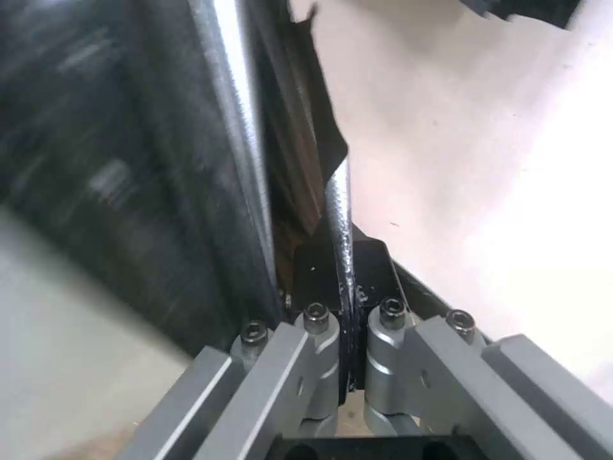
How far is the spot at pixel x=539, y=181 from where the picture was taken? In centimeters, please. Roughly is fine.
36 centimeters
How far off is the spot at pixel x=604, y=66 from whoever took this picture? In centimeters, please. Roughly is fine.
29 centimeters
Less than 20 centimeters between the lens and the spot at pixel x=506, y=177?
nope
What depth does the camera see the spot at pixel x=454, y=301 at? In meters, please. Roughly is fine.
0.52 meters
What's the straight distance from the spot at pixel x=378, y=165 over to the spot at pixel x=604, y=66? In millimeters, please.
267 millimeters
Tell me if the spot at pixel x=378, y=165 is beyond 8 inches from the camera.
yep
